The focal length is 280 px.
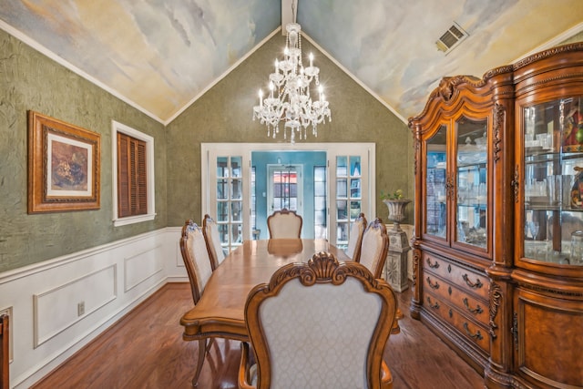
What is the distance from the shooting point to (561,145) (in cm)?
170

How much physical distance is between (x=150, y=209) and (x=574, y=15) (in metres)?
4.32

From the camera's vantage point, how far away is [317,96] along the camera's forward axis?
13.6 ft

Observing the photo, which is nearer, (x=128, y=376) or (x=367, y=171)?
(x=128, y=376)

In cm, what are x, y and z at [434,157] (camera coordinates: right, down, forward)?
(135, -35, 266)

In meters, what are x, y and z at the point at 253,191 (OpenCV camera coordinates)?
(-0.88, -0.06, 6.54)

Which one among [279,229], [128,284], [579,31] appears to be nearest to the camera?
[579,31]

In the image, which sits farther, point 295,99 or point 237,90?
point 237,90

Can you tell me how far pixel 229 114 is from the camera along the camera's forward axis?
407 centimetres

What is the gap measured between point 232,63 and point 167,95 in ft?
3.44

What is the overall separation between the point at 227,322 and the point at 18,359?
1634 mm

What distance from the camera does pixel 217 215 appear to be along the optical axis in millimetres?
4145

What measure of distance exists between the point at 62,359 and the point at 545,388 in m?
3.29

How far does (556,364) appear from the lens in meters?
1.60

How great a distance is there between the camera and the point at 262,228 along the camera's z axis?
6469 mm

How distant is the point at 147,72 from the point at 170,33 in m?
0.52

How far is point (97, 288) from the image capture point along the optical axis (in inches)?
103

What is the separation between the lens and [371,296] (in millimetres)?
931

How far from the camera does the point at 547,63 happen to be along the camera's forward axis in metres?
1.58

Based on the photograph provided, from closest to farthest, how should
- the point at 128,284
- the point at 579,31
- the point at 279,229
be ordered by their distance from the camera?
1. the point at 579,31
2. the point at 128,284
3. the point at 279,229

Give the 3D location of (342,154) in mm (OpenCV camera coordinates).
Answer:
(743, -589, 4133)

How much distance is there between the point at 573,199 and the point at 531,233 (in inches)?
11.5

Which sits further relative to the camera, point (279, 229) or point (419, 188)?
point (279, 229)
